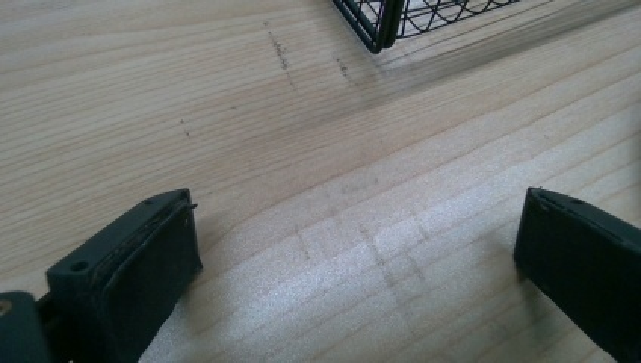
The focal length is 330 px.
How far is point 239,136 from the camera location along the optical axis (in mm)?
125

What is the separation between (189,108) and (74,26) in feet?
0.265

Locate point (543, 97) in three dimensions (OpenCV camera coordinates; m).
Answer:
(0.088, -0.033, 0.128)

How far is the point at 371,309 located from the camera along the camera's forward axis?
9.8 centimetres

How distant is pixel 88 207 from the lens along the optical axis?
11.2 cm

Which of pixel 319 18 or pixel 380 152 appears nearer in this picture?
pixel 380 152

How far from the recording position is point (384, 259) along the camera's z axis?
105mm

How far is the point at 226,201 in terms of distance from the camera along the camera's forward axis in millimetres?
113

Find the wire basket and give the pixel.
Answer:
(424, 20)

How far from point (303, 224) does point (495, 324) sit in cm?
6.5

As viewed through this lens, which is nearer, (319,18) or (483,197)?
(483,197)

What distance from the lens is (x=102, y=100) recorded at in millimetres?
134

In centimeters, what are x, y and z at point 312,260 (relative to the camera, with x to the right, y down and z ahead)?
(-0.3, 2.5, 10.5)

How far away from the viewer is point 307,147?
122mm

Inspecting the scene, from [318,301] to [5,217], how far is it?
4.31 inches

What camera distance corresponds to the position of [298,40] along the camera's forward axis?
0.483 feet

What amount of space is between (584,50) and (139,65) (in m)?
0.193

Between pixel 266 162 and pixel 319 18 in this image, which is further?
pixel 319 18
